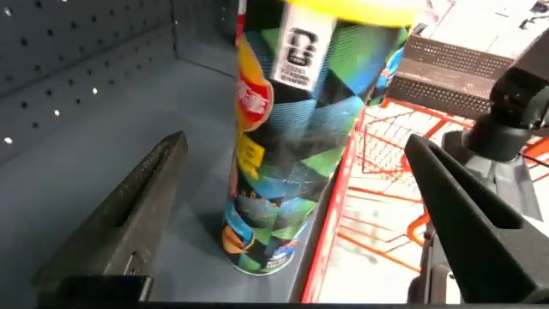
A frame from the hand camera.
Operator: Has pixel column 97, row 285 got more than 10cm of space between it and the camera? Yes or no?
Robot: No.
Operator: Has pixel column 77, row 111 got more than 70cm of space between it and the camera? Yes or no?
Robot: No.
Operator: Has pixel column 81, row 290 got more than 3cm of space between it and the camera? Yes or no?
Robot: Yes.
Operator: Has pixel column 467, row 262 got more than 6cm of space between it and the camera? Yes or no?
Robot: Yes.
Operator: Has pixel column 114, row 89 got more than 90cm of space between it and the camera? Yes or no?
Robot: No.
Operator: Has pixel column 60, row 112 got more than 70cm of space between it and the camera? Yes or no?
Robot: No.
